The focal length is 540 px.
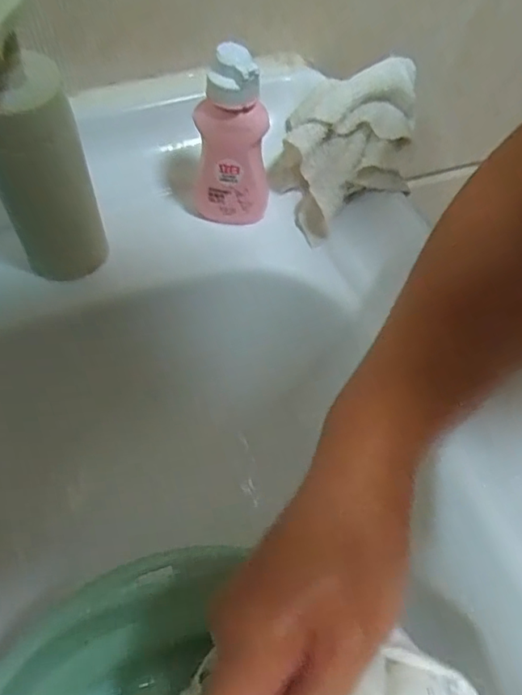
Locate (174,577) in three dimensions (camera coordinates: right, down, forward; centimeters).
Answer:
(-4.7, 12.4, 27.9)

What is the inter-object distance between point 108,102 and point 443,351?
285 millimetres

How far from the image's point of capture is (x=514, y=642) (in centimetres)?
28.2

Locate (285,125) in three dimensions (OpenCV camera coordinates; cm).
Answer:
(1.9, -16.9, 42.8)

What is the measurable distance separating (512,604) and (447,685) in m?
0.094

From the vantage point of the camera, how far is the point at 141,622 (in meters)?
0.283

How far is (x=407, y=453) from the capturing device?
230 millimetres

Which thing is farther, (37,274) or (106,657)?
(37,274)

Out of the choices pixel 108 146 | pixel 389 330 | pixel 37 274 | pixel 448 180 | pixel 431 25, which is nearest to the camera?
pixel 389 330

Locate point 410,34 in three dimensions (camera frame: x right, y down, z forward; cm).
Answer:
(11.5, -24.0, 43.9)

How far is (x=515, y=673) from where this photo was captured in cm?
27.5

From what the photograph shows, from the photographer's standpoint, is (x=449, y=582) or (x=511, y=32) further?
(x=511, y=32)

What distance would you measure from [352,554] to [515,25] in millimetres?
471

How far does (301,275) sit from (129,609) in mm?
237

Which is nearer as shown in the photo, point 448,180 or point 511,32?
point 511,32

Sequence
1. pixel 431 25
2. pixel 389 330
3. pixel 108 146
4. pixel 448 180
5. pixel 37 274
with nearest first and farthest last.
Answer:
pixel 389 330 < pixel 37 274 < pixel 108 146 < pixel 431 25 < pixel 448 180

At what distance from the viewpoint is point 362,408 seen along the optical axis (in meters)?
0.244

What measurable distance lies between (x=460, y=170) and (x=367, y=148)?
27.3cm

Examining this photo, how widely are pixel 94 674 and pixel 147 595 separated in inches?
2.24

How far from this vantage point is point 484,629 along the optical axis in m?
0.289

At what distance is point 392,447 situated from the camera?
224mm

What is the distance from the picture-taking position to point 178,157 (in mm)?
397

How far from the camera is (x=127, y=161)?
0.390m
